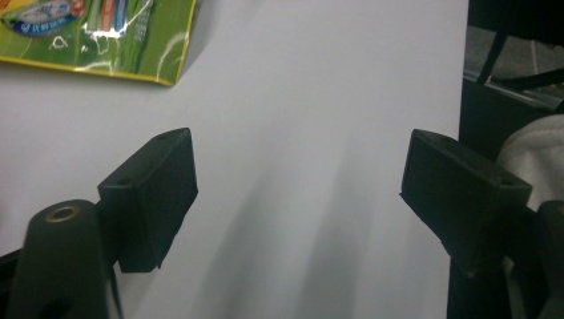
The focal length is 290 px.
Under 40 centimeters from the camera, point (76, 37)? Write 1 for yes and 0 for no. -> 1
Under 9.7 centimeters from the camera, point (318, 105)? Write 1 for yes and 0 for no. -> 0
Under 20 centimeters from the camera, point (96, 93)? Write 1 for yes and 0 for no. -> 1
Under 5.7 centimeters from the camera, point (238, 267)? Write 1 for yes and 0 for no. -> 0
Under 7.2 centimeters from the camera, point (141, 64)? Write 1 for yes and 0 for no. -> 0
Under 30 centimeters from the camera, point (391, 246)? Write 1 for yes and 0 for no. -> 1
